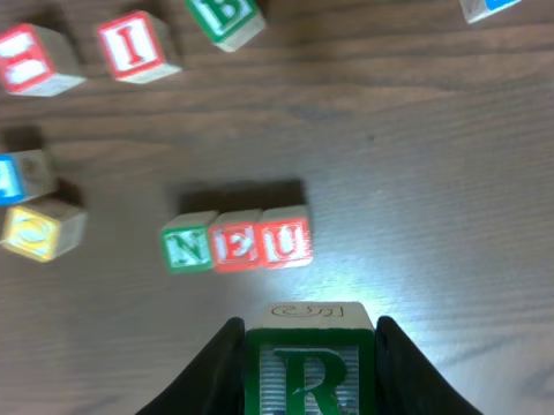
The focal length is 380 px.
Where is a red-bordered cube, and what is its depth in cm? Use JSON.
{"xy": [136, 47], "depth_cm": 20.5}
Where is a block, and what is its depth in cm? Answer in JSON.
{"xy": [29, 52], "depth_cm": 20.8}
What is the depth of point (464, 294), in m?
0.27
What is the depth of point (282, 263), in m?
0.23
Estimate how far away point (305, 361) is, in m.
0.08
